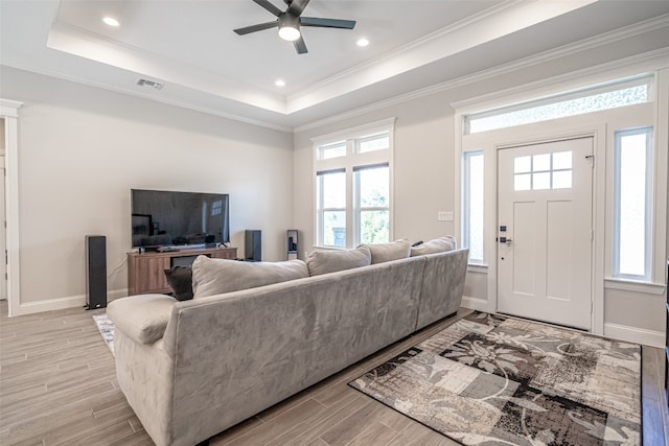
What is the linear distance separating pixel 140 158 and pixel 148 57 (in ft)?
4.56

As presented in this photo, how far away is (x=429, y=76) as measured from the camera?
13.3 feet

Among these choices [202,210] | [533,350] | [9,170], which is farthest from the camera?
[202,210]

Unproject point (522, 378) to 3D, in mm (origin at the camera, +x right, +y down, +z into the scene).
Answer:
(1370, 1137, 2311)

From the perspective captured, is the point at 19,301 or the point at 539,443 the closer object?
the point at 539,443

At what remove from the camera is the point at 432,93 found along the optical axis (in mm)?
4418

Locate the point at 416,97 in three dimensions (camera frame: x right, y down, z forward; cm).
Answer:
(119, -182, 459)

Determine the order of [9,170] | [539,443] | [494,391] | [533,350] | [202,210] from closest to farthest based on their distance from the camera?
[539,443]
[494,391]
[533,350]
[9,170]
[202,210]

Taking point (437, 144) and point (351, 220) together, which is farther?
point (351, 220)

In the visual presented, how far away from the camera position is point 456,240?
13.5 feet

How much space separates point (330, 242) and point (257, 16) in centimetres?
381

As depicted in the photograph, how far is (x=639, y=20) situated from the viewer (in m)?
2.88

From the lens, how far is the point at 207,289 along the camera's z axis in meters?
1.64

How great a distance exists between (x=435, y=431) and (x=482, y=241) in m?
2.84

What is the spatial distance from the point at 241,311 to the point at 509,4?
3.64m

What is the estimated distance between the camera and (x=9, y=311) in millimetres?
3688

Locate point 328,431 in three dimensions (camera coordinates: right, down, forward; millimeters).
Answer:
(-32, 1153, 1746)

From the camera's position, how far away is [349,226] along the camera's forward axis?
5582mm

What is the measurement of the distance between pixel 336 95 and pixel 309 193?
6.86ft

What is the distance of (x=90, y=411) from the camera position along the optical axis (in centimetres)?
193

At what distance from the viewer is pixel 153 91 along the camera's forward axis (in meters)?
4.55

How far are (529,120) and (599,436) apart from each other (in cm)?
317

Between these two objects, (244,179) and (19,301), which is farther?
(244,179)
